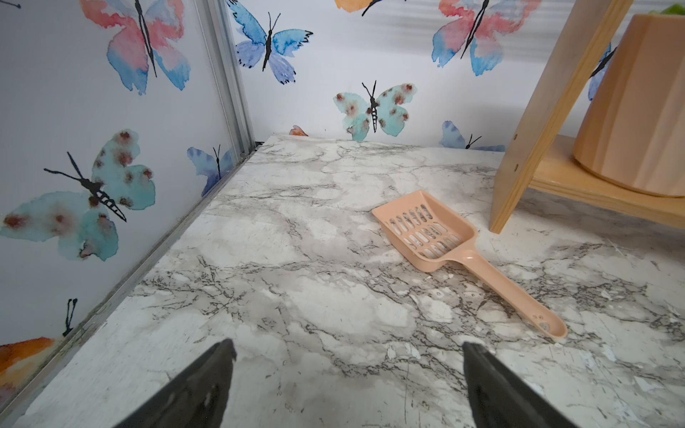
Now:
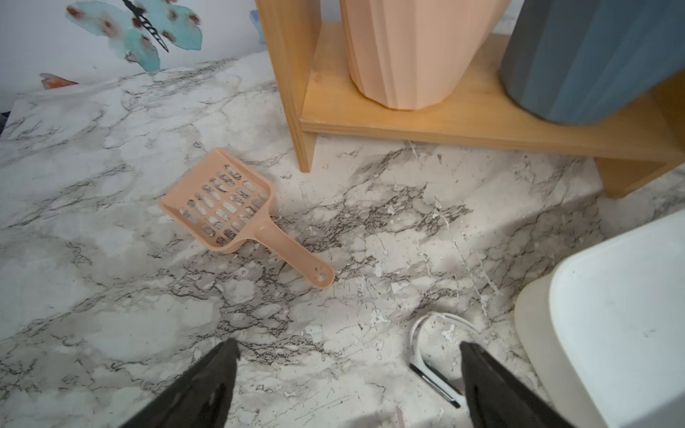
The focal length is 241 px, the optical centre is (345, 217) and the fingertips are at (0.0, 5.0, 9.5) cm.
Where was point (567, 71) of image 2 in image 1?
out of view
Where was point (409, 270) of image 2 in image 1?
[656, 370]
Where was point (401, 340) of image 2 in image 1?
out of view
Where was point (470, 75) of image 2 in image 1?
out of view
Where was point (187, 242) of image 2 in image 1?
[381, 250]
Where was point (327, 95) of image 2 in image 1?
[552, 167]
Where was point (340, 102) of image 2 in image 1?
[568, 174]
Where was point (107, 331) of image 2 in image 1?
[306, 294]
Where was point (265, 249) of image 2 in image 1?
[461, 281]
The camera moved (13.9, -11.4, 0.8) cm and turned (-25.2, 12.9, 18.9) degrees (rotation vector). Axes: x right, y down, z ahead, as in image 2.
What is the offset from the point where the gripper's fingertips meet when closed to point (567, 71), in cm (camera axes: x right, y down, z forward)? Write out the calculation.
In image 1: out of view, so can't triangulate
Depth by eye ≈ 17.8 cm
Right of the camera ≈ 16.5 cm
Down from the camera ≈ -10.2 cm
Offset = (right, down, depth) − fingertips = (16.5, -10.2, 17.8) − (0.0, 5.0, 9.5) = (16.5, -15.2, 8.3) cm
Between the fingers? no
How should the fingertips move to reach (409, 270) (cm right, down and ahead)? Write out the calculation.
In image 1: (656, 370)
Lens distortion: small
With the camera's turn undone = (656, 370) rotated by (25.2, -12.9, -18.9) degrees = (537, 163)
Parallax in x = 537 − 409 = 128 px
Pixels from centre = 537 − 345 = 192 px
Depth = (focal length × move right − pixels from centre × move ahead) / parallax = (241 × 13.9 − 192 × 0.8) / 128 = (3349.9 − 153.6) / 128 = 3196.3 / 128 = 25.0 cm
Right of the camera ≈ 6.6 cm
Down from the camera ≈ 5.1 cm
Offset = (right, down, depth) − fingertips = (6.6, 5.1, 25.0) − (0.0, 5.0, 9.5) = (6.6, 0.1, 15.5) cm
Between the fingers? no
